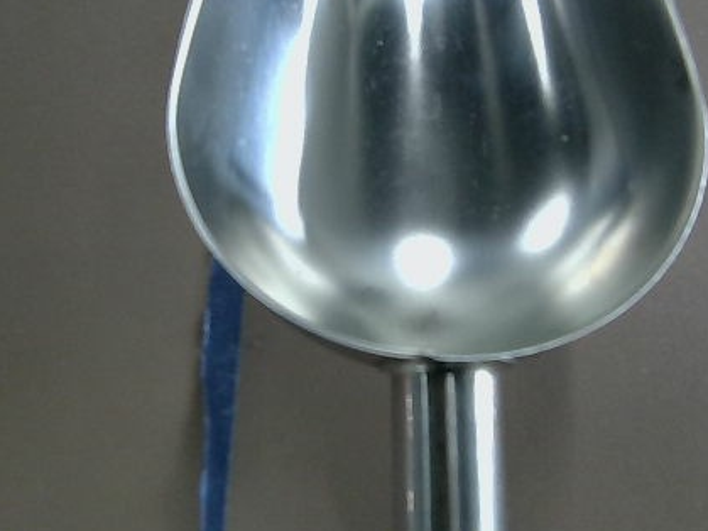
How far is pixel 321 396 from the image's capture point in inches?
8.24

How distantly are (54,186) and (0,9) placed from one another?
5.7cm

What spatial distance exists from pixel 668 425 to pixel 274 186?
125 millimetres

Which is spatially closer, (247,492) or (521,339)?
(521,339)

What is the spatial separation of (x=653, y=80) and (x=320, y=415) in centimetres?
11.7

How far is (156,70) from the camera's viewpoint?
22.4cm

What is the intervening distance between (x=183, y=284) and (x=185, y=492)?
0.055m

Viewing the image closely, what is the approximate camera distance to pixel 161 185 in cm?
22.0

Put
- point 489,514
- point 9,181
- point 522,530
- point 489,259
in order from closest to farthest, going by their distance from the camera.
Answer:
point 489,514, point 489,259, point 522,530, point 9,181

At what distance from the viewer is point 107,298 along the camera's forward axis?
0.217 m

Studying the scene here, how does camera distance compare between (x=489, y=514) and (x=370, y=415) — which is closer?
(x=489, y=514)

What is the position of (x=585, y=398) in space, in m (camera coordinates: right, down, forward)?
(0.061, 0.035, 0.205)

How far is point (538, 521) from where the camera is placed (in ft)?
0.663

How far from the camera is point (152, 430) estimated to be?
0.694 ft

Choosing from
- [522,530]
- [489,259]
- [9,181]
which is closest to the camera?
[489,259]

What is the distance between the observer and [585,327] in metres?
0.136

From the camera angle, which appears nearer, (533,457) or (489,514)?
(489,514)

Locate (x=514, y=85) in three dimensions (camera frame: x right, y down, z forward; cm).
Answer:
(3.3, -3.7, 15.6)

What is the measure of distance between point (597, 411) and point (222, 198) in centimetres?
11.9

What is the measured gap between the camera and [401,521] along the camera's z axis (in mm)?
118

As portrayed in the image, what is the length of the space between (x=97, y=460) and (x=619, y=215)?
0.486ft

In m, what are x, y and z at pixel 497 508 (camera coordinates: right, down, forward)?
(0.022, 0.036, 0.118)

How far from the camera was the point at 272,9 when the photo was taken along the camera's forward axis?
154mm
